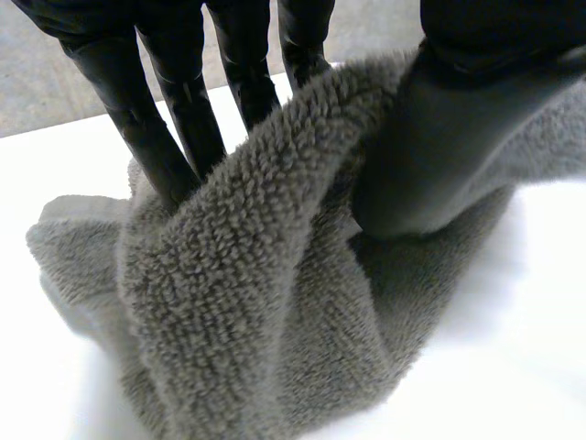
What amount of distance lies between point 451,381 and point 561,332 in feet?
0.266

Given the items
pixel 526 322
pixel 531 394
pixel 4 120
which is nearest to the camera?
pixel 531 394

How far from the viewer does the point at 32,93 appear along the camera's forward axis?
23.20 inches

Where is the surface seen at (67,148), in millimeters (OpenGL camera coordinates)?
(-310, 101, -487)

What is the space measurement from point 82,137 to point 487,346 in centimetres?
56.6

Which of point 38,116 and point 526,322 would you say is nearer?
point 526,322

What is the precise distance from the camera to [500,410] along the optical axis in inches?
7.51

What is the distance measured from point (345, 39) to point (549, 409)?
100.5 cm

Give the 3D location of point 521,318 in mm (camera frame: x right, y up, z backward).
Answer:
(146, -61, -229)

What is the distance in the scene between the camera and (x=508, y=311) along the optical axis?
0.234 m

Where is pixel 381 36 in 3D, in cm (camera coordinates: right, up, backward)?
(26.4, 56.4, -107.7)

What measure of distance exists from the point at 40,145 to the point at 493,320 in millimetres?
602

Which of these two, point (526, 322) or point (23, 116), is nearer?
point (526, 322)

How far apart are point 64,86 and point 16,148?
0.160 meters

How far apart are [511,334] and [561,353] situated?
27mm

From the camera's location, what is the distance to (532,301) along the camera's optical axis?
23.8 centimetres

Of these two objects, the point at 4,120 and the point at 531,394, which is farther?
the point at 4,120

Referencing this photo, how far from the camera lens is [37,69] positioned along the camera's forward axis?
1.910 feet

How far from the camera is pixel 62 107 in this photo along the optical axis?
0.623 meters

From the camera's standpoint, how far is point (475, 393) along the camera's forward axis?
0.199 metres

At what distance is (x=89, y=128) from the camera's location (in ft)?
1.851

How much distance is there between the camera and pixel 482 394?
19.8cm

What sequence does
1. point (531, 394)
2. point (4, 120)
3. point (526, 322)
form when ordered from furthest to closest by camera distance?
point (4, 120)
point (526, 322)
point (531, 394)
